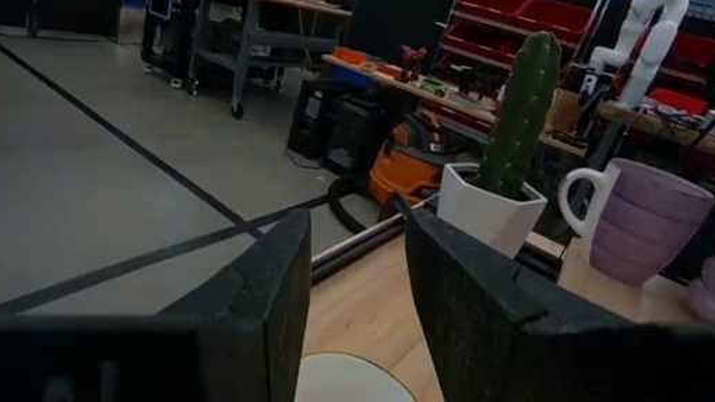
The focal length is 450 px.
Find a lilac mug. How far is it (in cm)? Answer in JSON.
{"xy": [648, 207], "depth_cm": 40.5}
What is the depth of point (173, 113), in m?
3.54
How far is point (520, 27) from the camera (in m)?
3.73
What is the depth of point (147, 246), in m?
1.94
